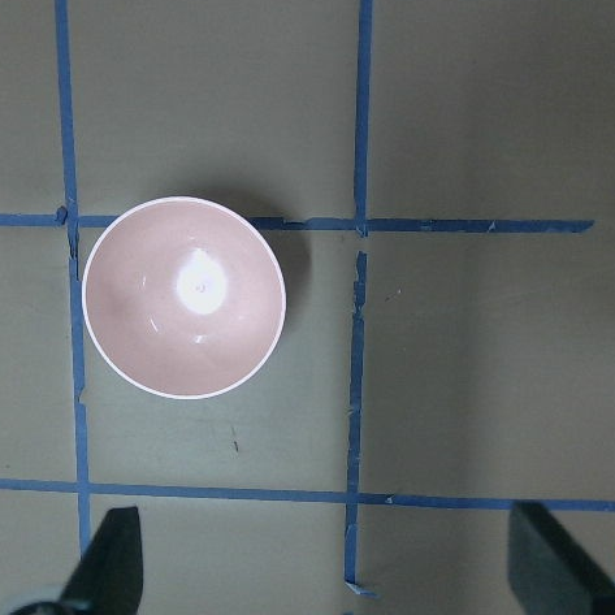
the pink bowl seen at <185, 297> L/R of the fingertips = left
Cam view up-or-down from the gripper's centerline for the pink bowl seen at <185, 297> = up
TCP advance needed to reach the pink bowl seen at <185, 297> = 344mm
